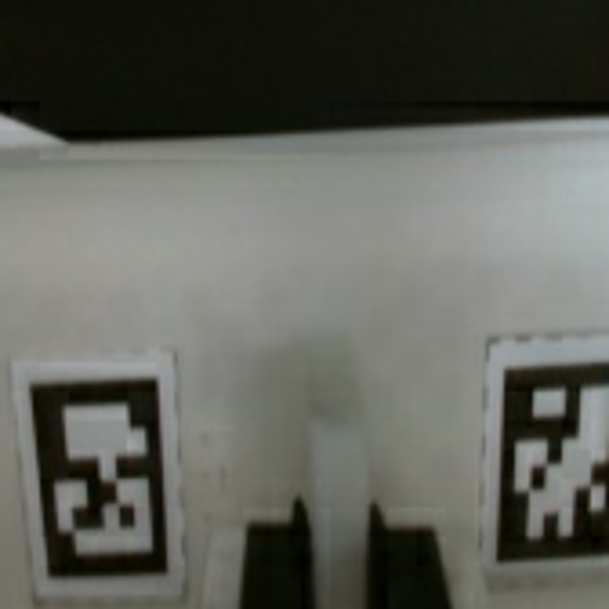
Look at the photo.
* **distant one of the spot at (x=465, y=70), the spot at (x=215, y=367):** The spot at (x=465, y=70)
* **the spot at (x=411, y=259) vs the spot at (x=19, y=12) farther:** The spot at (x=19, y=12)
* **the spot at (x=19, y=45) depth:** 18 centimeters
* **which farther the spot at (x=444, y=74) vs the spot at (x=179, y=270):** The spot at (x=444, y=74)
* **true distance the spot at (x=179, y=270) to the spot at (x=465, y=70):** 10 centimeters
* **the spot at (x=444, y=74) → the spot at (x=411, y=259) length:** 8 centimeters
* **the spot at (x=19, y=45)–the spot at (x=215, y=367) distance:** 13 centimeters
